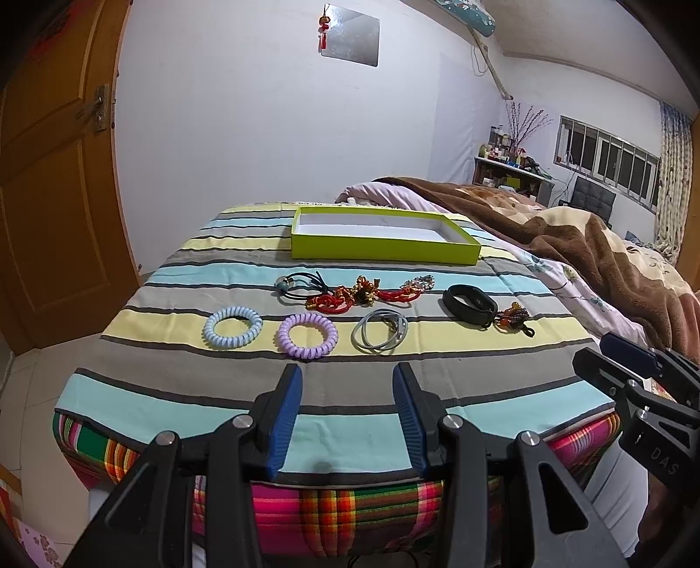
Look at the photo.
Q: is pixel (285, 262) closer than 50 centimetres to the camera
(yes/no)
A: Yes
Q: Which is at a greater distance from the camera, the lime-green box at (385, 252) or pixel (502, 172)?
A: pixel (502, 172)
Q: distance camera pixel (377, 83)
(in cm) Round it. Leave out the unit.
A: 125
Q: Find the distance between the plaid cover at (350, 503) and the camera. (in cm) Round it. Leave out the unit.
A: 12
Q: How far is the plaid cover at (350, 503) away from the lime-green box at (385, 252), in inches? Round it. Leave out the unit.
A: 12
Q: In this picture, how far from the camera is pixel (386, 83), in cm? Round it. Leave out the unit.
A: 127
